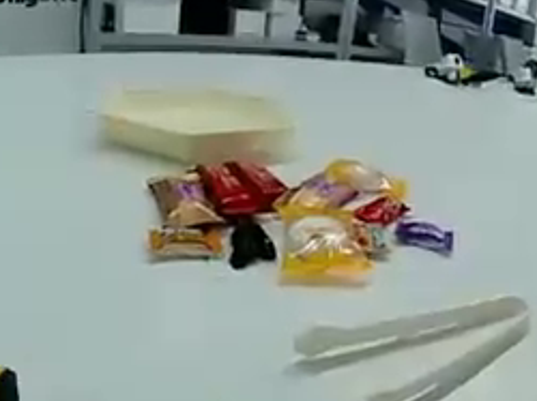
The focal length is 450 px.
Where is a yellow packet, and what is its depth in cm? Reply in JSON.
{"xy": [323, 245], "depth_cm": 26.8}
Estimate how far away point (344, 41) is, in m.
2.64
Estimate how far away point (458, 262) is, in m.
0.29
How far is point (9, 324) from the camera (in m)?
0.18
